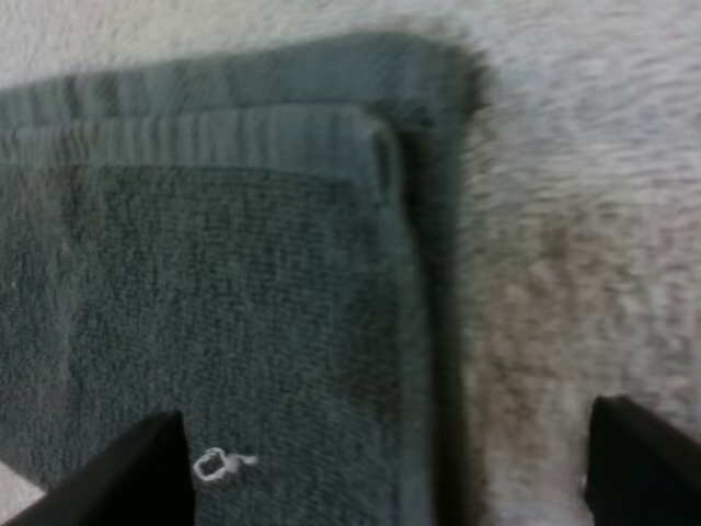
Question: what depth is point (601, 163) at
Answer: Its depth is about 11.6 centimetres.

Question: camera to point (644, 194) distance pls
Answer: Somewhere near 11.2 centimetres.

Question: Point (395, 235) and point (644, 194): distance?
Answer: Roughly 5.0 centimetres.

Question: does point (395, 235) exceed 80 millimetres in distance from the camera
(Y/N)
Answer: Y

